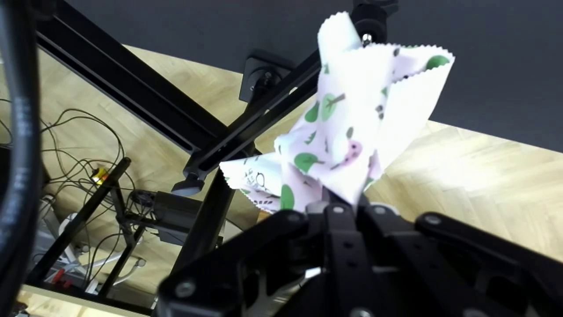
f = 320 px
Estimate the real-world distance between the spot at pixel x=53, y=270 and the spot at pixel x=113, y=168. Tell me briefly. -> Just about 799 mm.
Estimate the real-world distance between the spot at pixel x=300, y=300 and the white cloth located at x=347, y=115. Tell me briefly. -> Just about 89 mm.
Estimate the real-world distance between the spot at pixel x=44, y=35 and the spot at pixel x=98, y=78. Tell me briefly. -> Just about 54 mm.
